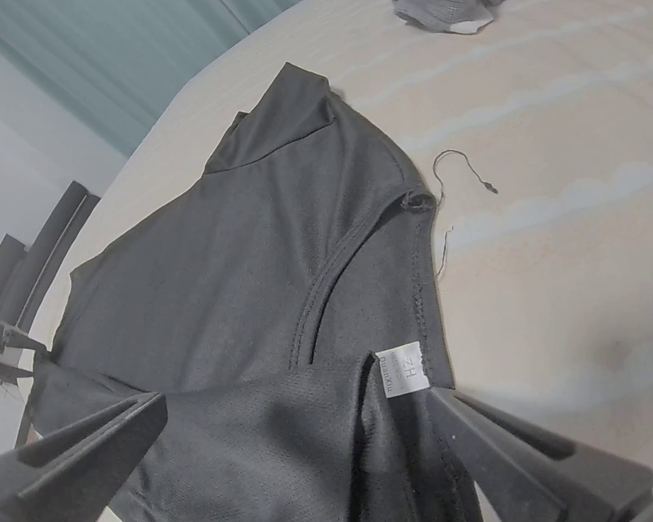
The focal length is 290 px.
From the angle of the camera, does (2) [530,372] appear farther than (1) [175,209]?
No

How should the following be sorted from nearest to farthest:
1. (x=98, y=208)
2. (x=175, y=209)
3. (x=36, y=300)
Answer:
(x=175, y=209)
(x=98, y=208)
(x=36, y=300)

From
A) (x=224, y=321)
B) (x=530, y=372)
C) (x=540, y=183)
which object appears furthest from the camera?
(x=224, y=321)

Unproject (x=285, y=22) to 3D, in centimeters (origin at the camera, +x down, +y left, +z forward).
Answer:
(-68.6, 9.9, 67.1)

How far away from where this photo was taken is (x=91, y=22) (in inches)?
42.41

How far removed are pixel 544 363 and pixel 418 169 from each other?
118mm

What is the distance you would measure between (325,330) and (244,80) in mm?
551

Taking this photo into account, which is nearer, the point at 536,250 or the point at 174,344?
the point at 536,250

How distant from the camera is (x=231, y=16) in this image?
1129mm

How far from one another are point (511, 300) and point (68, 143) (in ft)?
9.131

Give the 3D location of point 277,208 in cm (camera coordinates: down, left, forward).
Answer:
(-3.9, 3.6, 20.7)

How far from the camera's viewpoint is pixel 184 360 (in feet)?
0.582

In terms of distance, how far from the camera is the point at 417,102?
0.634 ft

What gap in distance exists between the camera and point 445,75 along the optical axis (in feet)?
0.632

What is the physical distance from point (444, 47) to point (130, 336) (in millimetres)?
393

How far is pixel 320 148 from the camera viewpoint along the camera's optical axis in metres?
0.217

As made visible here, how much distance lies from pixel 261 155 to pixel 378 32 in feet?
0.729

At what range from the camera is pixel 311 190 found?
0.197 m

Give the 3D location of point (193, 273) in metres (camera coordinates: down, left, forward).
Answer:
(0.011, 0.111, 0.224)

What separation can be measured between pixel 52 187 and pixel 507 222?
262.8 centimetres

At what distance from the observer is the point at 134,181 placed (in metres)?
0.575

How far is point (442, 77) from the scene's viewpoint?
19.3 cm

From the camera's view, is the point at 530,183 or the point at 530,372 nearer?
the point at 530,372
